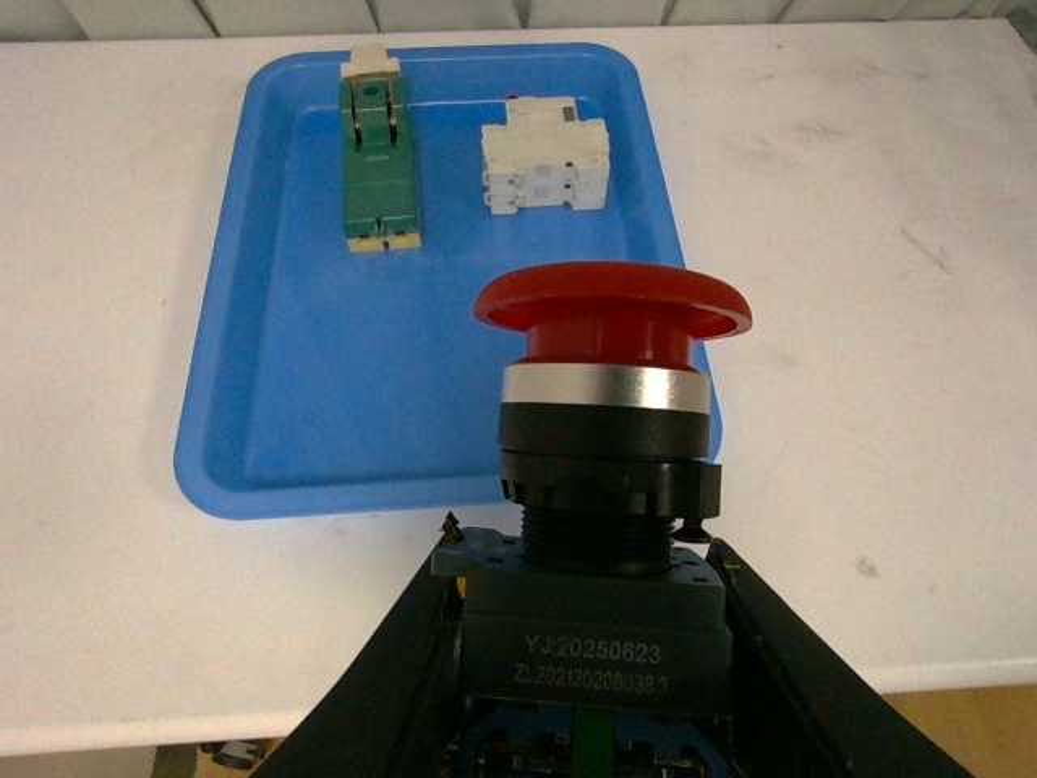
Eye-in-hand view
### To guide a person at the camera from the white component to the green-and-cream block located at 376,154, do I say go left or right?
left

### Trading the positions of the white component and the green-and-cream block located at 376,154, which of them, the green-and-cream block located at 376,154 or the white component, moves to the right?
the green-and-cream block

